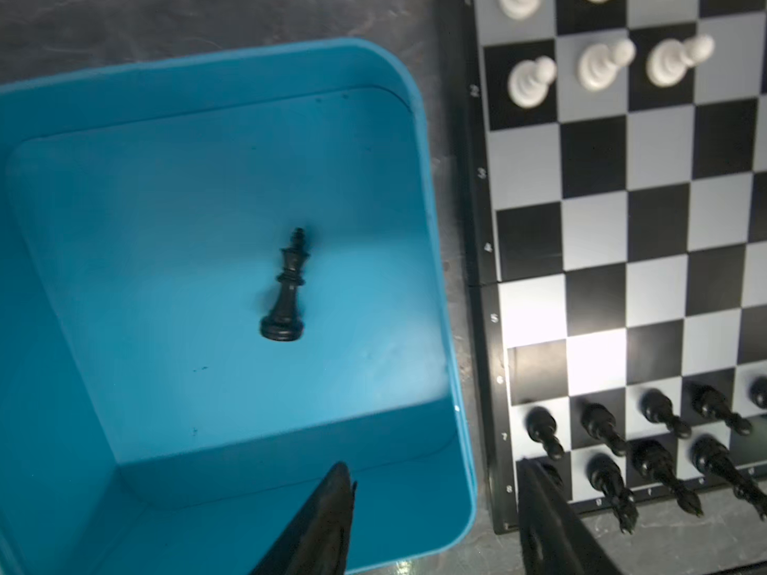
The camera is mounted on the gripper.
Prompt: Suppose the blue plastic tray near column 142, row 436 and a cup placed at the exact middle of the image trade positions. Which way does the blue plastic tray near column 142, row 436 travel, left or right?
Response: right

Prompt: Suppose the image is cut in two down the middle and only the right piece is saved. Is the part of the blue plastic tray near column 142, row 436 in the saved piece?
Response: no

